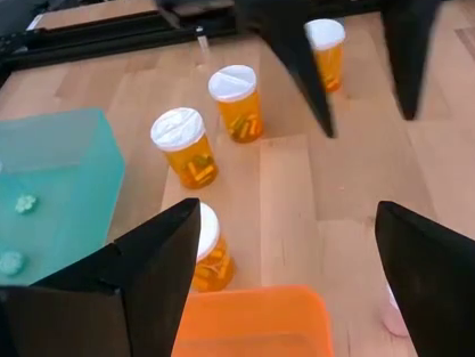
What is the remaining forward travel for the fingers to reach the white cap near column 178, row 128, in m? Answer in JSON. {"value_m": 0.205}
how much further forward from the fingertips to the orange bin near column 267, row 322
Report lengths in m. Answer in JSON. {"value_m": 0.093}
wrist cam: the orange bin near column 267, row 322 above or below the jaws' center line, how far
Report lengths in m. Answer in JSON. Use signs: + is down. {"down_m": 0.130}
